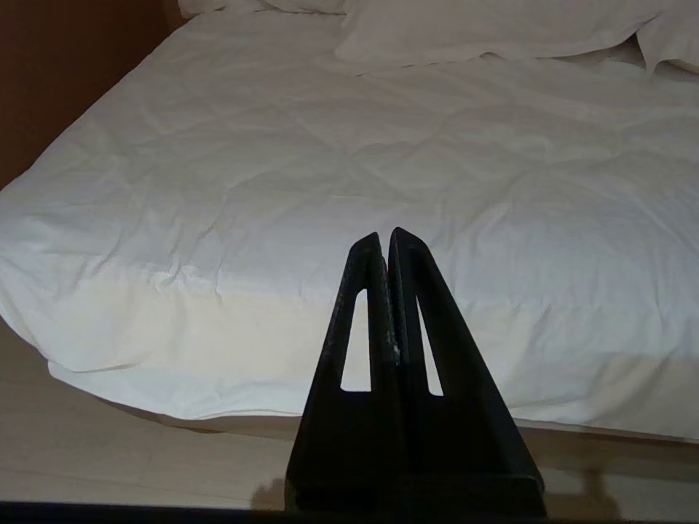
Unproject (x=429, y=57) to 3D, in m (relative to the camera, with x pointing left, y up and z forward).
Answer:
(-0.162, 0.418, 0.984)

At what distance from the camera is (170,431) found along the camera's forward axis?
3.258ft

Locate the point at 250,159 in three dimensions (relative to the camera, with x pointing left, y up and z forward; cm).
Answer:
(15.2, 15.5, 71.8)

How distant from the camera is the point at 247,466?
93.7cm

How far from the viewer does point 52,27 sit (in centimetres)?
155.3

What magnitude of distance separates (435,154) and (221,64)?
1.745ft

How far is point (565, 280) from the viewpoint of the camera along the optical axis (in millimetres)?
554

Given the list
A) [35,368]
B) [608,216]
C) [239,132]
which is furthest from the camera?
[35,368]

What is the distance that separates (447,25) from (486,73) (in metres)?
0.136

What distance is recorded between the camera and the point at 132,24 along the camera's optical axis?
6.066 ft

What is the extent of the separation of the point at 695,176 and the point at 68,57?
1827 mm

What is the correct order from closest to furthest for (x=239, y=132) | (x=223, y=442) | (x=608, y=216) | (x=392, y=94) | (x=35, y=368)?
1. (x=608, y=216)
2. (x=239, y=132)
3. (x=392, y=94)
4. (x=223, y=442)
5. (x=35, y=368)

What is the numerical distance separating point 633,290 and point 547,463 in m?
0.529

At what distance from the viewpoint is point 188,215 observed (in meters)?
0.626

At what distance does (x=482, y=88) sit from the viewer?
89.5cm

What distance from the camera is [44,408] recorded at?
1.028 metres

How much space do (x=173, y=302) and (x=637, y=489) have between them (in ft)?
2.933

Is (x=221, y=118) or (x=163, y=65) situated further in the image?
(x=163, y=65)

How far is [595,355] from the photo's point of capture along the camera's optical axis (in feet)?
1.879

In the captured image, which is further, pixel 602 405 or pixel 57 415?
pixel 57 415

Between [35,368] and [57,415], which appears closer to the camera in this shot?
[57,415]

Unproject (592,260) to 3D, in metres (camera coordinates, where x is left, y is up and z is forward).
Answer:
(-0.284, 0.002, 0.565)

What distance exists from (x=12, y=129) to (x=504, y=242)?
1.609 meters
